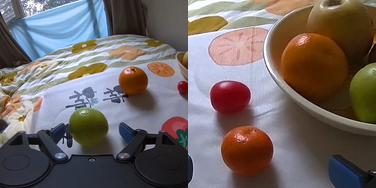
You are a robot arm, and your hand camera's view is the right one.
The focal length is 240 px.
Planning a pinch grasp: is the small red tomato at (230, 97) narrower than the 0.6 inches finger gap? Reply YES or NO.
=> NO
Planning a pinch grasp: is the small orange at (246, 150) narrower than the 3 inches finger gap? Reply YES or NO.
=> YES
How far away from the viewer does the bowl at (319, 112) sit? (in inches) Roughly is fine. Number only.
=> 6
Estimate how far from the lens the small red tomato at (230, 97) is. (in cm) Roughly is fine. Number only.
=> 21
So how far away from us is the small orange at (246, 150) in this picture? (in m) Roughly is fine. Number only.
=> 0.16
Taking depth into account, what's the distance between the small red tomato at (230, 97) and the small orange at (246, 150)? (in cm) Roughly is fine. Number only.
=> 6
